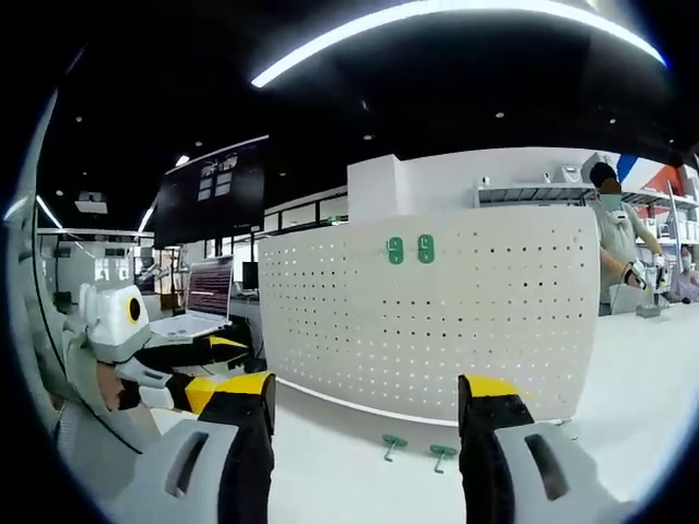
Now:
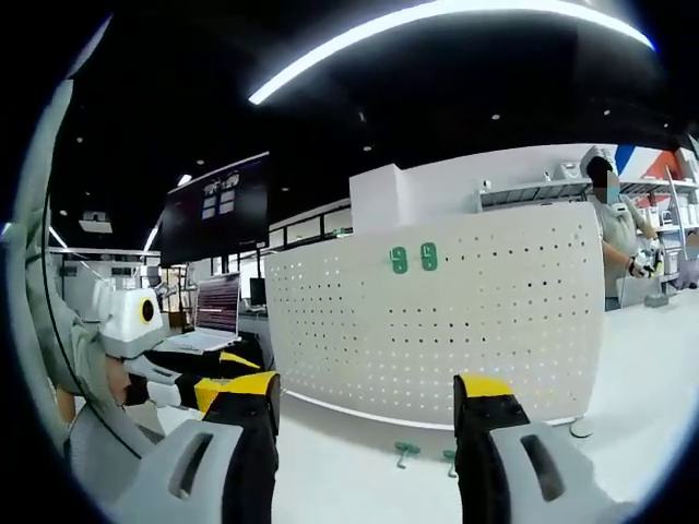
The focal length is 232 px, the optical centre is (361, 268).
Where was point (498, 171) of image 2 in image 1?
[498, 169]
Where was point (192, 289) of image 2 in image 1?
[185, 271]
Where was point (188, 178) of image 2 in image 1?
[185, 159]
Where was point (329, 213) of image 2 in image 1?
[325, 200]
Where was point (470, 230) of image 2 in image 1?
[468, 225]
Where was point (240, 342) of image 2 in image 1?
[231, 326]
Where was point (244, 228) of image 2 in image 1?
[239, 211]
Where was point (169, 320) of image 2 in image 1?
[161, 302]
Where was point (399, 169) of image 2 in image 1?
[398, 160]
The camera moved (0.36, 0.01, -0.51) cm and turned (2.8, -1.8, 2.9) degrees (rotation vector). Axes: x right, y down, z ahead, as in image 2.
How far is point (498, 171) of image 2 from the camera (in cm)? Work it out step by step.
Same point in image 1: (498, 169)
Lens distortion: too large to triangulate
Depth ≈ 233.8 cm
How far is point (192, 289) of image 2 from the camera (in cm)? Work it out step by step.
Same point in image 1: (185, 271)
Lens distortion: too large to triangulate
Depth ≈ 358.5 cm
